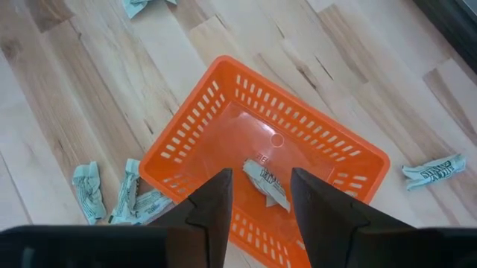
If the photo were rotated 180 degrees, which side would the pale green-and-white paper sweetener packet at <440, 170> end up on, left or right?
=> left
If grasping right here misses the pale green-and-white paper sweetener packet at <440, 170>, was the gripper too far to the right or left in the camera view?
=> left
